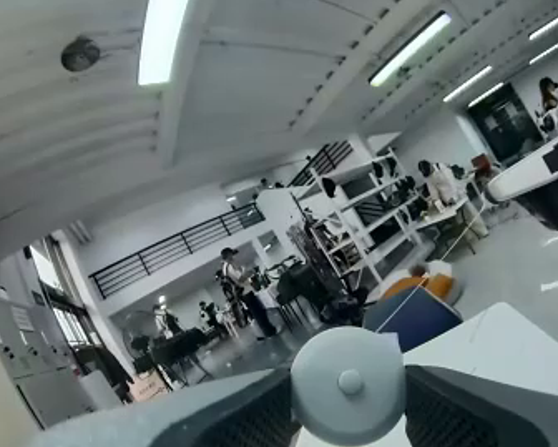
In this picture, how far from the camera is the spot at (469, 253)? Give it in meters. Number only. 2.72
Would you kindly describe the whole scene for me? This is a tilted view of a large, bright indoor workspace with white walls and long ceiling lights. Several people are standing around tables and equipment, and there is a white shelving unit near the middle. An upper level with a dark railing runs along the back, and part of a white and black device is close to the camera.
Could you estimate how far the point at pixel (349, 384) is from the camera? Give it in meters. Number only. 0.08
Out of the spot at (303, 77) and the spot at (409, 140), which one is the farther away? spot at (409, 140)
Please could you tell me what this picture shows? It shows a slanted view of a spacious indoor work area where several people are among tables and equipment, with a rounded white and black device in the foreground.
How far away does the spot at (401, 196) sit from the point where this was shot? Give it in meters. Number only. 3.95
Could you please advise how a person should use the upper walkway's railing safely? Hold it, and don't lean over.
